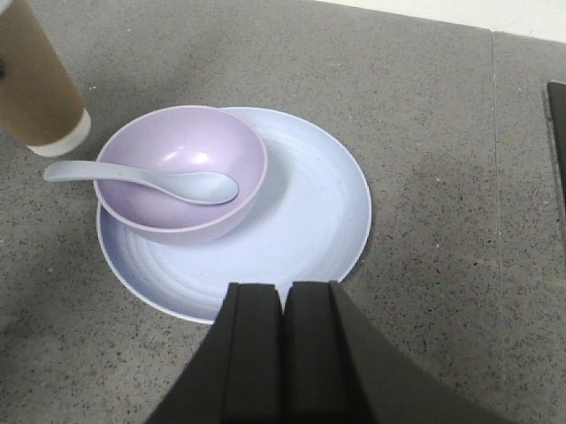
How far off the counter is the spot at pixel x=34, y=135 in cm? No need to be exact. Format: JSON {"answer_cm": 7}
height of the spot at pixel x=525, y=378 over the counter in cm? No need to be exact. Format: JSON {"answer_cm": 0}
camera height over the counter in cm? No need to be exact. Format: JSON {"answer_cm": 32}
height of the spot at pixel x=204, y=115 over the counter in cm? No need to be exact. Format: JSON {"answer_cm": 6}
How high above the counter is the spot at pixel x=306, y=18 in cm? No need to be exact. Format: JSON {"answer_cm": 0}
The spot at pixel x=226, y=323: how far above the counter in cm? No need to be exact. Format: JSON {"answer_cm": 23}
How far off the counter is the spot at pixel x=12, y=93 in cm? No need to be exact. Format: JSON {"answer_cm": 12}
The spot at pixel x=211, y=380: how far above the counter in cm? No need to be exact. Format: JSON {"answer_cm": 24}
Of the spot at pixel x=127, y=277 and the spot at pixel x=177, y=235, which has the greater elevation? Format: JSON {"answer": "spot at pixel x=177, y=235"}
